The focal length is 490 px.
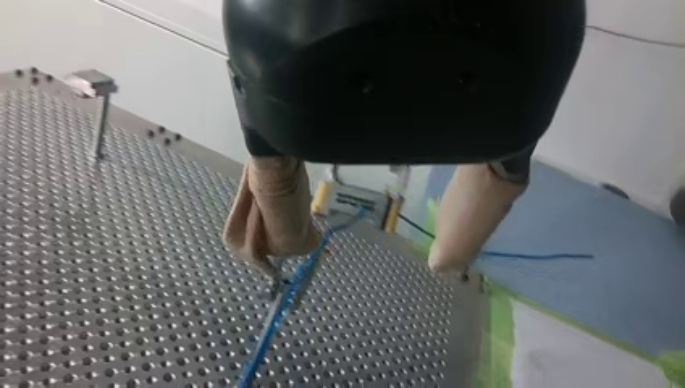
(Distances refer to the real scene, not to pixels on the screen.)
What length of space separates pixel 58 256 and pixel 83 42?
100.1 centimetres

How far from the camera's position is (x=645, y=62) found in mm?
1185

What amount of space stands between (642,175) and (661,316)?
593mm

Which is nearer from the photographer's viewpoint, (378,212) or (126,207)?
(378,212)

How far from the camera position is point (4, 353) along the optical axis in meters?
0.372

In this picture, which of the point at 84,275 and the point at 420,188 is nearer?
the point at 84,275

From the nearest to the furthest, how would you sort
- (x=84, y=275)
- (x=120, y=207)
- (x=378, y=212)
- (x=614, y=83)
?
(x=378, y=212) → (x=84, y=275) → (x=120, y=207) → (x=614, y=83)

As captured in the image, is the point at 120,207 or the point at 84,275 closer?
the point at 84,275

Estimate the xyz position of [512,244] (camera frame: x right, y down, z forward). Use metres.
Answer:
(0.294, 0.064, 0.878)

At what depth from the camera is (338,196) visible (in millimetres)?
349

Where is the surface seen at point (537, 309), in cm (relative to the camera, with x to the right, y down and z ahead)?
(28.1, 14.9, 73.1)

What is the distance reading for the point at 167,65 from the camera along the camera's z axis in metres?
1.246

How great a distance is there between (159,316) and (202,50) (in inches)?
36.21

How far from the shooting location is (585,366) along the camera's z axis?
2.101ft

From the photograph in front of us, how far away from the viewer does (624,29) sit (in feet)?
3.804

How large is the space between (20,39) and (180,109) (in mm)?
473

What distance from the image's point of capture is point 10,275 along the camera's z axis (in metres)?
0.438

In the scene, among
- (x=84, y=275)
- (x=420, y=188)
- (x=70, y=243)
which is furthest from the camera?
(x=420, y=188)

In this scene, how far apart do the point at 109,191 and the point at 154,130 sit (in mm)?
212

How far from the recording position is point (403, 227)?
80.0 centimetres

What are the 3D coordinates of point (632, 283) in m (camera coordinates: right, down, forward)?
(0.509, 0.133, 0.882)

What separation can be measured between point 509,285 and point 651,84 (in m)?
0.780

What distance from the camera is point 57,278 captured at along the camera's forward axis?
455 mm
